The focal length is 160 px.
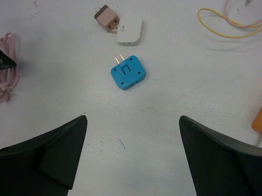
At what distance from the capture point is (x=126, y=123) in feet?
1.068

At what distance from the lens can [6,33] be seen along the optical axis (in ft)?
1.587

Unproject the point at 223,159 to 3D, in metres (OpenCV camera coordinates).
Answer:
(0.042, 0.028, 0.075)

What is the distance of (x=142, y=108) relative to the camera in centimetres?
32.2

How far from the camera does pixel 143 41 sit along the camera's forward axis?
1.144 ft

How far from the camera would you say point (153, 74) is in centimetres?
32.8

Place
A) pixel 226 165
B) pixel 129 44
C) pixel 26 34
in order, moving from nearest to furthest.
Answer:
pixel 226 165, pixel 129 44, pixel 26 34

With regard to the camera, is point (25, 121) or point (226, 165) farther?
point (25, 121)

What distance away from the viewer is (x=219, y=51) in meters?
0.300

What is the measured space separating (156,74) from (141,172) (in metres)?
0.194

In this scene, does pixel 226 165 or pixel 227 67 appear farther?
pixel 227 67

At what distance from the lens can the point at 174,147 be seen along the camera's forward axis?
0.957 feet

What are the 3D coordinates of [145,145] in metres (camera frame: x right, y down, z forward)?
(0.022, 0.086, 0.307)

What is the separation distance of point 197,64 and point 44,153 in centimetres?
29.8

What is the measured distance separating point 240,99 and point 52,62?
42.7 centimetres

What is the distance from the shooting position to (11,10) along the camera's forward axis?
0.497m

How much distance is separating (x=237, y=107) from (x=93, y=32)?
348mm
